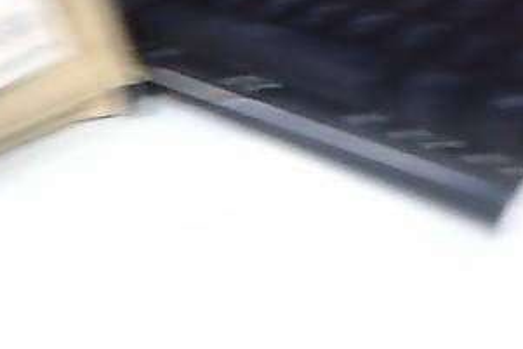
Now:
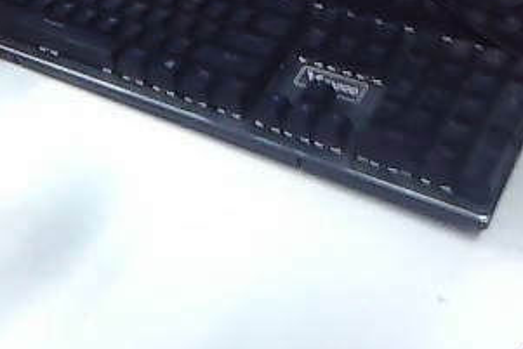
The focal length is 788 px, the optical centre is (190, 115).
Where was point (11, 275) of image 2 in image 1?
out of view
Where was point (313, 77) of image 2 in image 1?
out of view
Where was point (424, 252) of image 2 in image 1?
out of view
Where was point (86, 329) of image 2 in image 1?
out of view
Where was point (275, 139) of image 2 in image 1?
out of view
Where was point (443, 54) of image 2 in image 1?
out of view
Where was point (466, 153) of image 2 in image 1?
out of view
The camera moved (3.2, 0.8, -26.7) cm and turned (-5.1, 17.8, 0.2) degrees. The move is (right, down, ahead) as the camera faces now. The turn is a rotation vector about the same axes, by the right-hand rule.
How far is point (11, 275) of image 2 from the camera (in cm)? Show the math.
Same point in image 1: out of view, so can't triangulate
Depth ≈ 43.7 cm
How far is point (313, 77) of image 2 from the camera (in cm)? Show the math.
Same point in image 1: out of view, so can't triangulate
Depth ≈ 47.9 cm
